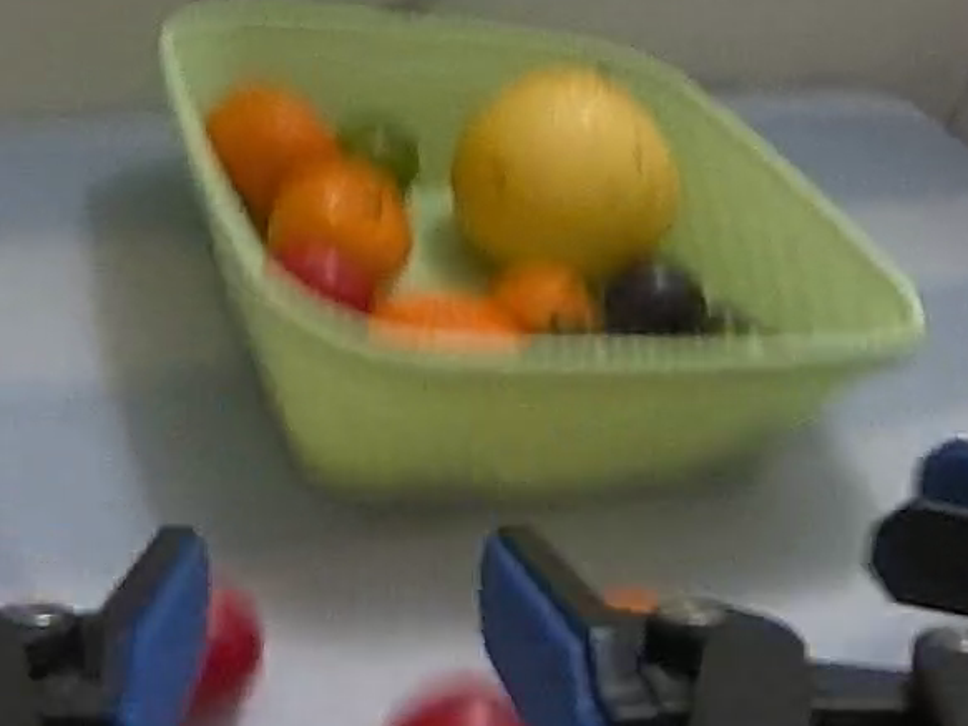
Question: If the large yellow citrus fruit at (565, 166) were pushed directly away from the orange tomato at (259, 128), would it move to the right or left in the image?
Answer: right

Question: If the large yellow citrus fruit at (565, 166) is dragged toward the small orange fruit at (342, 203), which side of the large yellow citrus fruit at (565, 166) leads, right or left?
Answer: left

